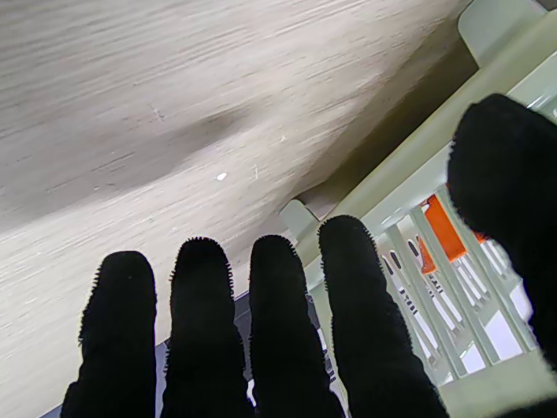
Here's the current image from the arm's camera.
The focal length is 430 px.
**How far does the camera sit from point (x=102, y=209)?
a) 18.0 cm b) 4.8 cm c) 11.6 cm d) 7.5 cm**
a

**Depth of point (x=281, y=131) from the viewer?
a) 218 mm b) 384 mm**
a

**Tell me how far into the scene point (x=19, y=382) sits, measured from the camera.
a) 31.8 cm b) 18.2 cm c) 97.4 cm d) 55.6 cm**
a

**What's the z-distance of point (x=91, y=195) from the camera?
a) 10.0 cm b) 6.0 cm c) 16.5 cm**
c

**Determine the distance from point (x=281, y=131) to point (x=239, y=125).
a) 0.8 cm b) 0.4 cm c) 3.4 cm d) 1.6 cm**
c

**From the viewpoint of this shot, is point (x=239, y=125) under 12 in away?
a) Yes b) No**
a

